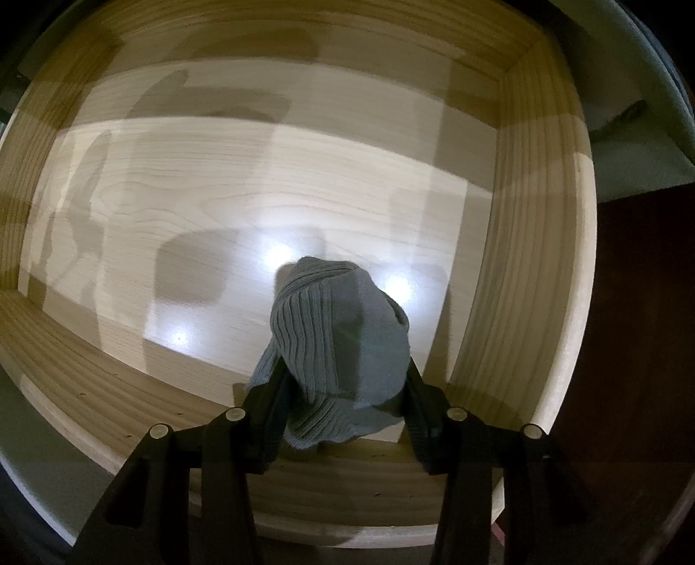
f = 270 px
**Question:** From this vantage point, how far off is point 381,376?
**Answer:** around 3.4 inches

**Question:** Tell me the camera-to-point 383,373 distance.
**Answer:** around 3.4 inches

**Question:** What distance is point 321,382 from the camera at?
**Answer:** around 3.4 inches

